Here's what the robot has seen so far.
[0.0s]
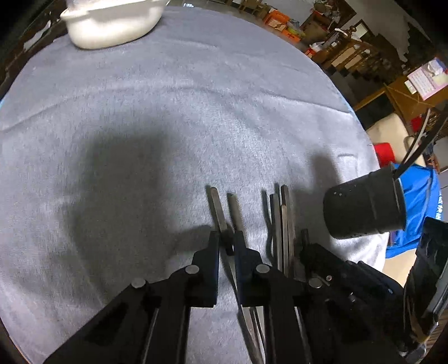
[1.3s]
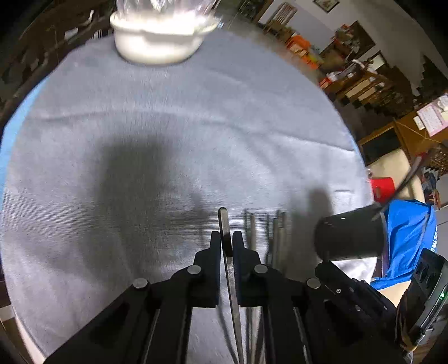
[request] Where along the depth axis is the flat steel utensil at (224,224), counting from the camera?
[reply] about 138 millimeters
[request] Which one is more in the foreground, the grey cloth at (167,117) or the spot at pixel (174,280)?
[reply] the spot at pixel (174,280)
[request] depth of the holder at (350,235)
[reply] about 162 millimeters
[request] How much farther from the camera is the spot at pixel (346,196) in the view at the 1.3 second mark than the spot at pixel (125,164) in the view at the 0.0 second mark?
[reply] 189 millimeters
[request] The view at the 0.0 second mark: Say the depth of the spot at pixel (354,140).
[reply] about 320 millimeters
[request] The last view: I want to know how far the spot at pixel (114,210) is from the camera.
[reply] about 135 millimeters
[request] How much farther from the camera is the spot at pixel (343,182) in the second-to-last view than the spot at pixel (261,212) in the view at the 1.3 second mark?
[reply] 38 millimeters
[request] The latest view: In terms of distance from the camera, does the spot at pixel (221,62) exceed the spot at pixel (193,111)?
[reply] yes
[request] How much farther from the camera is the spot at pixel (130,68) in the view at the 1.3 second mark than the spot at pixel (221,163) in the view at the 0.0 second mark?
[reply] 32 millimeters
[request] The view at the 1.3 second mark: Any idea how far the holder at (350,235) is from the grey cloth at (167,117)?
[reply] about 263 millimeters
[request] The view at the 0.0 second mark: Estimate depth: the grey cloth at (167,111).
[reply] about 148 millimeters
